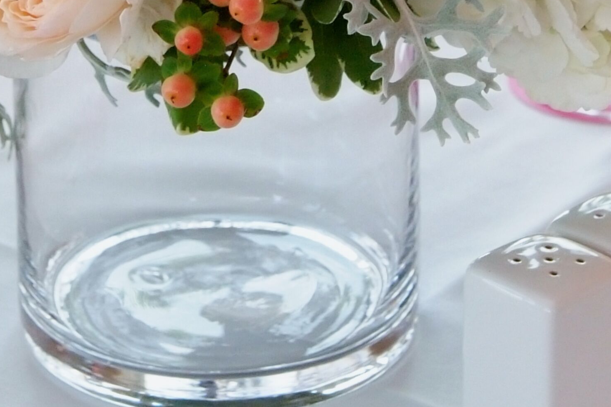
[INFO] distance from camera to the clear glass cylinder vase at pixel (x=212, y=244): 108.8 cm
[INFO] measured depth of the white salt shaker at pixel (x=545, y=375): 98.2 cm
